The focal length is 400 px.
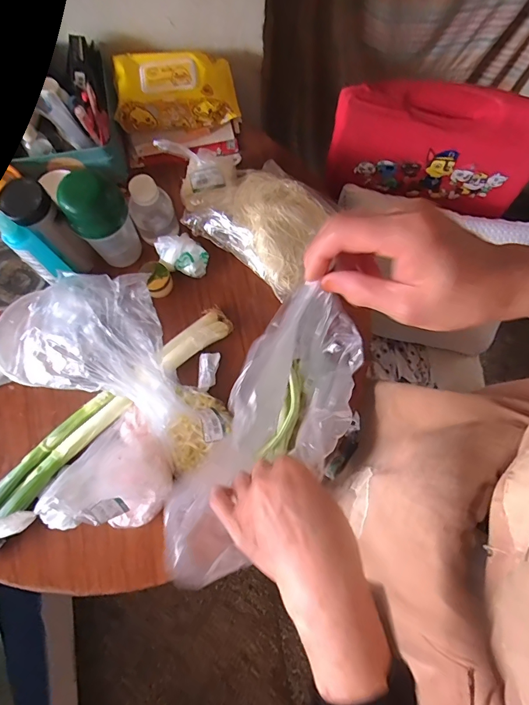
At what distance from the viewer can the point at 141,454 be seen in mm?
570

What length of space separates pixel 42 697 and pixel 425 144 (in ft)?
4.736

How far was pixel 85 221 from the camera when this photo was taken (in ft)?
1.791

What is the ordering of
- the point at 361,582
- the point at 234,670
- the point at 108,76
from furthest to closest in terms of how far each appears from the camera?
the point at 234,670, the point at 108,76, the point at 361,582

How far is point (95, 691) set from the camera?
1135 mm

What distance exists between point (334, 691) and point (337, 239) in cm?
28.8

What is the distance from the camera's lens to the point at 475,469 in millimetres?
376

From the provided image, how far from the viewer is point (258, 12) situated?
0.703 m

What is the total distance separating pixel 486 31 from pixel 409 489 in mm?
1141

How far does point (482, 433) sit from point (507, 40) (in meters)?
1.147

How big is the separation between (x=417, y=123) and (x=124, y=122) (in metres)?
0.532

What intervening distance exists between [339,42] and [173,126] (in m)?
0.515

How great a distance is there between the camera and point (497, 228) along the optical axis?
2.682 ft

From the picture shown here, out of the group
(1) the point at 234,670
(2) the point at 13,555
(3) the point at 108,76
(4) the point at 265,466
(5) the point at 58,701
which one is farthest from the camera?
(1) the point at 234,670

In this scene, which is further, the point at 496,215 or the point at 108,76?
the point at 496,215

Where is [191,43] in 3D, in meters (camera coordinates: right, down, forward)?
(-0.132, -0.561, 0.724)

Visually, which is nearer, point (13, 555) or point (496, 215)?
point (13, 555)

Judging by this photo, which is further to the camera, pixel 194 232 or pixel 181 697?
pixel 181 697

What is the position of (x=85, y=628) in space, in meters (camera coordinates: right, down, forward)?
(-0.528, 0.817, 1.178)

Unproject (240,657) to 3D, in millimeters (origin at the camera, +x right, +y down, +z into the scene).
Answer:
(-73, 940, 1228)

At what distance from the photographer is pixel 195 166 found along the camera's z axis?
67.9 cm

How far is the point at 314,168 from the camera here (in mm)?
1234

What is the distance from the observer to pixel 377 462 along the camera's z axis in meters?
0.629
